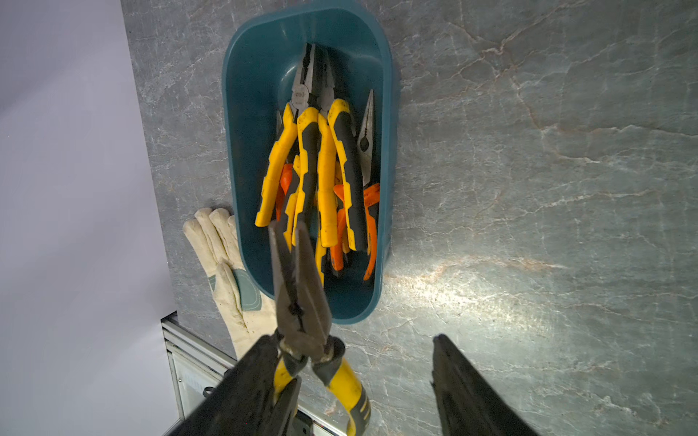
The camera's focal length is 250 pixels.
> left or right of the jaws: the dark teal storage box at (249, 75)
left
> How far does the arm still need to advance before the fingertips are even with the dark teal storage box at (249, 75) in millimeters? A rough figure will do.
~205 mm
